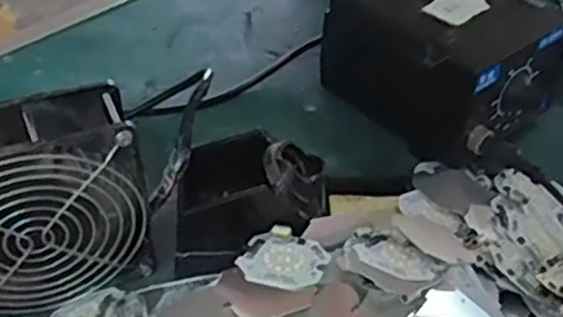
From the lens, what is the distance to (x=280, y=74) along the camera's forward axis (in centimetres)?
59.5

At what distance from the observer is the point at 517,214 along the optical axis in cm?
46.8

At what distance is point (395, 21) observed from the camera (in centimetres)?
50.2

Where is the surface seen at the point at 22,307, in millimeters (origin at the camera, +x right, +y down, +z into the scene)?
(-144, 83, 411)

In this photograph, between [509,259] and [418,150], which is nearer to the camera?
[509,259]

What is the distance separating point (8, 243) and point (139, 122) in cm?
17.6

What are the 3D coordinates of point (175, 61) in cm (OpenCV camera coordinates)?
(-8.4, -7.7, 60.2)

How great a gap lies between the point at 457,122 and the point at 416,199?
6.6 centimetres

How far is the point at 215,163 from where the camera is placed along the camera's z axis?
0.457 meters

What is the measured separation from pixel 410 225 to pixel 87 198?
0.179 meters

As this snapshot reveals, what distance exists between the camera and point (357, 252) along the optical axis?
1.279ft

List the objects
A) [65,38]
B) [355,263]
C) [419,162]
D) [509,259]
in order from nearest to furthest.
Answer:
[355,263] < [509,259] < [419,162] < [65,38]

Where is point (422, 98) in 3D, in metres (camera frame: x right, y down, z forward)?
(0.098, -0.041, 0.507)

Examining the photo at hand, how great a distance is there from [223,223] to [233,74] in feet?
0.607

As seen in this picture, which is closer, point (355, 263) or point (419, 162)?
point (355, 263)

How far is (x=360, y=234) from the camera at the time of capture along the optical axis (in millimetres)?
414

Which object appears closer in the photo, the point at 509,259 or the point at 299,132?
the point at 509,259

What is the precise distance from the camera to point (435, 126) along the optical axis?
50.7 centimetres

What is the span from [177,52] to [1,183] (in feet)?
0.906

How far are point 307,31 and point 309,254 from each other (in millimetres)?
286

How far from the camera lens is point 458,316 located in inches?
14.57

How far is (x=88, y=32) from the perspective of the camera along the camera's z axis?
2.032 ft

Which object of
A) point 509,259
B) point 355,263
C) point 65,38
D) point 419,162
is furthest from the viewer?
point 65,38
